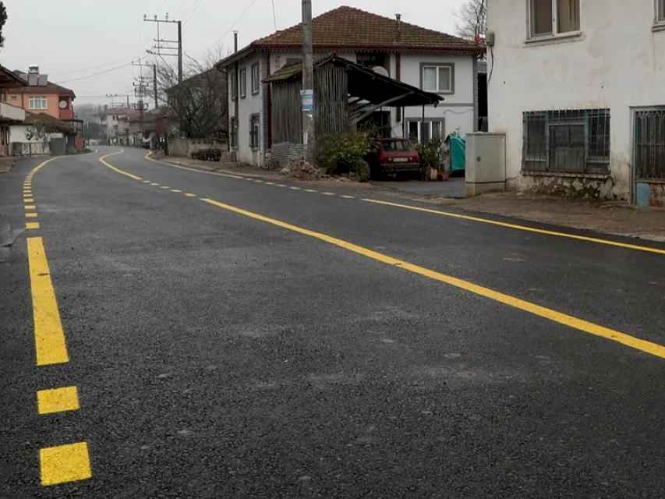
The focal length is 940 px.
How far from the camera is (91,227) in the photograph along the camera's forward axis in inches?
497

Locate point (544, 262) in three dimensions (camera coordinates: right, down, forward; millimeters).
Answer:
(2064, 126, 9343)

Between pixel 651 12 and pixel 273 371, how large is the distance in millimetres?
13048

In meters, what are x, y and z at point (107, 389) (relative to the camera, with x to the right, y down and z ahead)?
(-1.14, 0.71, 4.72)

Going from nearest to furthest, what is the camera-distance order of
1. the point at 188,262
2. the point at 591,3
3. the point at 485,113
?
the point at 188,262
the point at 591,3
the point at 485,113

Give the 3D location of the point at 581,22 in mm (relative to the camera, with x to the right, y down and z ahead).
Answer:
(4535, -4143, 17492)

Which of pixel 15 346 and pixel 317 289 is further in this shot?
pixel 317 289

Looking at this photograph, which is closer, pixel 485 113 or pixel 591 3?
pixel 591 3

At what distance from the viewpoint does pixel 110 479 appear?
11.5 ft

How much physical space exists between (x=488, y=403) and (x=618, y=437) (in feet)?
2.18

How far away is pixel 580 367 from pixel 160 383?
224 cm

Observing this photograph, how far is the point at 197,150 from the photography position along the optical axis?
60730mm

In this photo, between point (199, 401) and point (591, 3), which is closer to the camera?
point (199, 401)

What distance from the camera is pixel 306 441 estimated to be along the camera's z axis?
3.93 metres

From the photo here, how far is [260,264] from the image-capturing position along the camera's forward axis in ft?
29.5

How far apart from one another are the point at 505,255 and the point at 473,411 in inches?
224

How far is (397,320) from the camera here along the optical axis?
6.39 meters

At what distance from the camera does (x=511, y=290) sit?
7.65 metres

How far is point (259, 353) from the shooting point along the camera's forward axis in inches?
214

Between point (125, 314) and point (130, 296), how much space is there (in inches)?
28.0

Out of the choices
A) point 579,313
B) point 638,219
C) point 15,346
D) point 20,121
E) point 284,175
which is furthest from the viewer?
point 20,121

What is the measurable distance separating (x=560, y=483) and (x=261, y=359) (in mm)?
2194

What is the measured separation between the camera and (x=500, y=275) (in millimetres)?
8450
